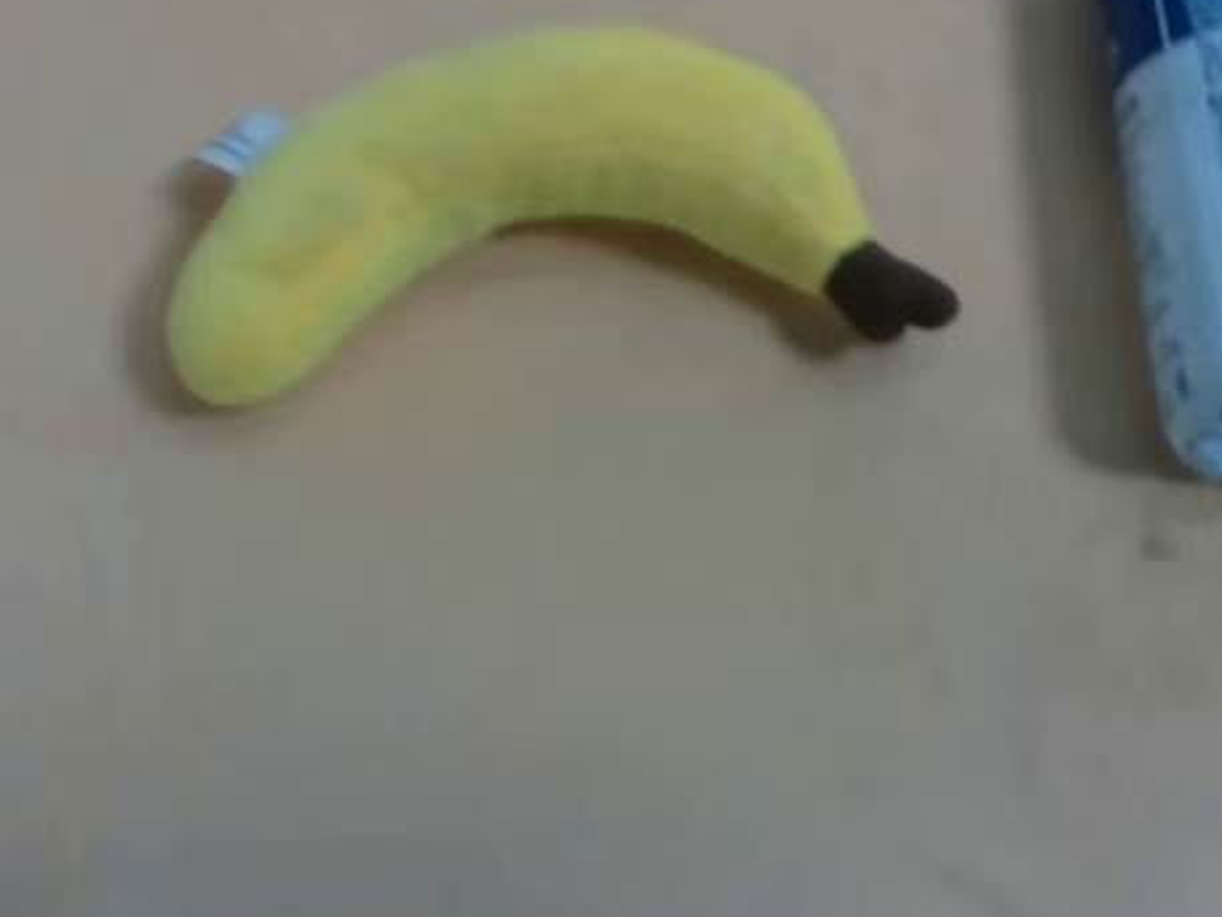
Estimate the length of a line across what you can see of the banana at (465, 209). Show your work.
True span: about 15.2 cm
Opposite edges: (202, 236), (848, 170)
Apparent span = sqrt((848 - 202)^2 + (236 - 170)^2) = 649 px
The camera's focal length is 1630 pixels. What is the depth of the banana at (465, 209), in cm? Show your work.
Depth = focal length * true span / apparent span = 1630 * 15.2 / 649 = 38.2 cm
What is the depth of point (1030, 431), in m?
0.40
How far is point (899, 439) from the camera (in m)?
0.39
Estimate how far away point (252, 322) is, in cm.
36.8
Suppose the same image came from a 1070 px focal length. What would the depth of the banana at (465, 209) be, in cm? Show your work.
Depth = focal length * true span / apparent span = 1070 * 15.2 / 649 = 25.1 cm
